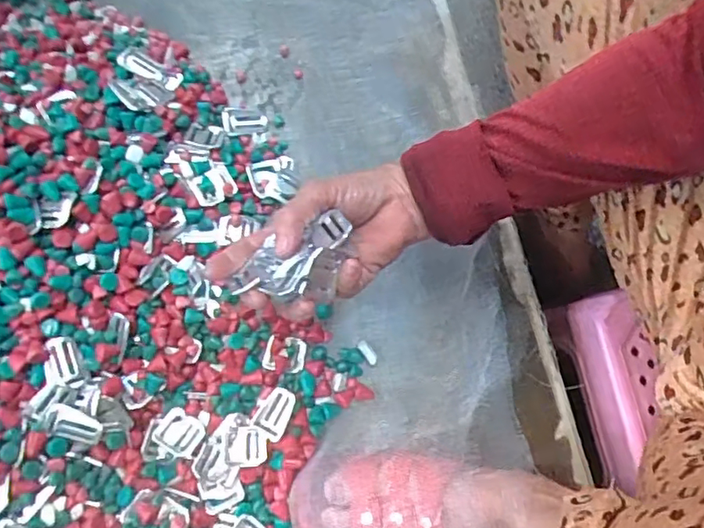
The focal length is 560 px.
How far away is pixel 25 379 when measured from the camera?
413 mm

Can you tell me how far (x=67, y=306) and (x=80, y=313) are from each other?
1.2cm

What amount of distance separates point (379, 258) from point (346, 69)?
0.849 feet

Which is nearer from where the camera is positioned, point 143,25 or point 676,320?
point 676,320

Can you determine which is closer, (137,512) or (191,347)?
(137,512)

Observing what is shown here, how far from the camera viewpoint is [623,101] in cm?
32.6

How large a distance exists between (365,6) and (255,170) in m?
0.22

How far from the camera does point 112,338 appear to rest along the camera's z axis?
43.5cm

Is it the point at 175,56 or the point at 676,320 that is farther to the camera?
the point at 175,56

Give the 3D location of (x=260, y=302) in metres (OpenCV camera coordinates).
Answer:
(-0.057, 0.024, 0.349)

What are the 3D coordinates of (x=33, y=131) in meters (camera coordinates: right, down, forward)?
(-0.260, -0.108, 0.456)

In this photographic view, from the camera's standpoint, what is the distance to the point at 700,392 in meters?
0.36

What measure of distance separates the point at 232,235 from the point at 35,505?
25.3 cm

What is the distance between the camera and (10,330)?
41.2 centimetres

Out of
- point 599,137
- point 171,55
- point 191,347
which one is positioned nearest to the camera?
point 599,137

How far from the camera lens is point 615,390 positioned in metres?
0.49

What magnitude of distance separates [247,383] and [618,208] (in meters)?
0.33

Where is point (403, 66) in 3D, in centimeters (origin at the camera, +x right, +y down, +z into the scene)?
(5.2, -19.8, 55.8)

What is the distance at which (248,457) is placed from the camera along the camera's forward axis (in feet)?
1.46

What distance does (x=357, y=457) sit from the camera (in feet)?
1.43

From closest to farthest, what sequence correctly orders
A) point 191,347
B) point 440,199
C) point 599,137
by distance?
point 599,137
point 440,199
point 191,347

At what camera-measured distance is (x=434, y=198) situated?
0.38 m

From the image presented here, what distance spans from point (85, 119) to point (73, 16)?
0.458ft
